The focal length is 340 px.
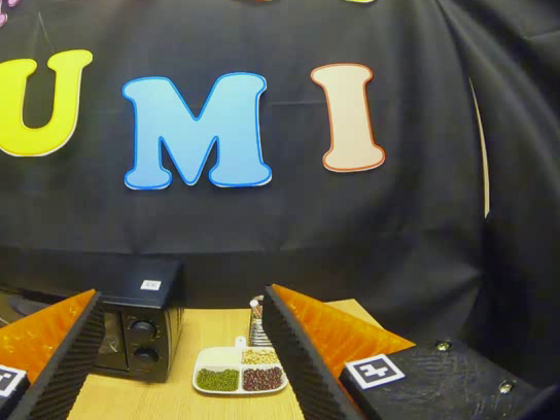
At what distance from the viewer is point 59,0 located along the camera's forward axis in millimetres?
614

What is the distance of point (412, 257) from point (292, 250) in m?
0.353

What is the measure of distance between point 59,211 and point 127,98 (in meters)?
0.372

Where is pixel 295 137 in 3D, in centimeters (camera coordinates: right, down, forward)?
(4.3, -19.4, 78.3)

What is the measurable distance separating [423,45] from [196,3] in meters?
0.677

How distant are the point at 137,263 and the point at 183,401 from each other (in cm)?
32.6

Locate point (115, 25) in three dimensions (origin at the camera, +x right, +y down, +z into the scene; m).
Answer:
(-0.407, -0.553, 0.663)

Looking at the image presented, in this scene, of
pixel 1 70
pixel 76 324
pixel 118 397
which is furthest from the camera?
pixel 1 70

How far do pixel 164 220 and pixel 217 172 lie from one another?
18.1cm

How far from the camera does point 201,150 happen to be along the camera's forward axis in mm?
734

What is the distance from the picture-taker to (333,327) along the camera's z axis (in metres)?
0.122

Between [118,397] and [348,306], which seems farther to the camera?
[348,306]

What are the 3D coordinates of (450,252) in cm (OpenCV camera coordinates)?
(50.4, 15.7, 87.0)

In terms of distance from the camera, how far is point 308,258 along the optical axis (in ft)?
2.716

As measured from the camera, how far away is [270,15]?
2.449 ft

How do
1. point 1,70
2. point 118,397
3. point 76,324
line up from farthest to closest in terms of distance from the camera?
point 1,70, point 118,397, point 76,324

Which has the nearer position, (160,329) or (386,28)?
(160,329)

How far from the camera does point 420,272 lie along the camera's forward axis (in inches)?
34.61

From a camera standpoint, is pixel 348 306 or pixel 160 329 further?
pixel 348 306

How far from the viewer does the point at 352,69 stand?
79.9 cm

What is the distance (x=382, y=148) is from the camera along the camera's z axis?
829mm

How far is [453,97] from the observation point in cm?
82.3

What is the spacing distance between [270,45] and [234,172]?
38.3cm
